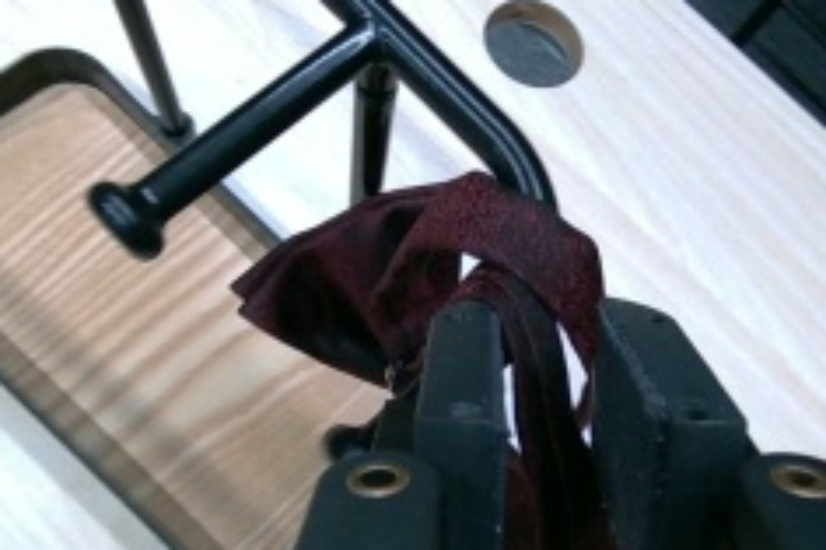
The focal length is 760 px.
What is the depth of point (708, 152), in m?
0.369
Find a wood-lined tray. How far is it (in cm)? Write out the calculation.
Position in the image: (180, 401)
Edge pixels: (26, 402), (220, 200)
Span in the image = sqrt((220 - 26)^2 + (402 - 200)^2) = 280 px
Real span ≈ 9.8 cm
Distance from the camera = focal length * real span / span in the image = 760 * 9.8 / 280 = 26.6 cm
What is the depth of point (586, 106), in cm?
36.0
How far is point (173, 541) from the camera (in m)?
0.256
